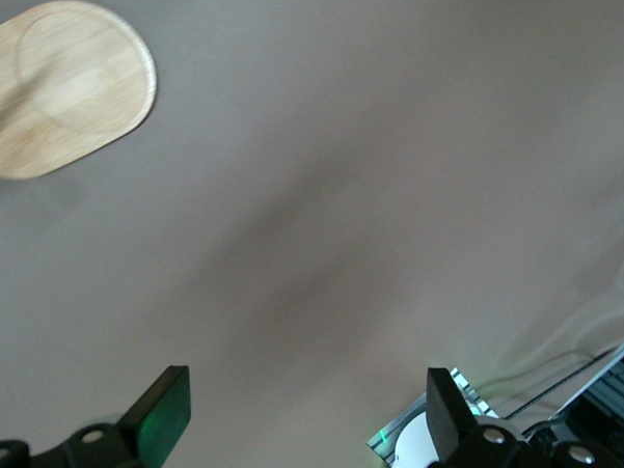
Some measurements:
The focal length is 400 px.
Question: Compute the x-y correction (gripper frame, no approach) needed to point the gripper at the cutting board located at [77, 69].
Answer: left: 25.9 centimetres, then up: 20.0 centimetres

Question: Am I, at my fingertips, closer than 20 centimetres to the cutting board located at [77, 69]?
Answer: no

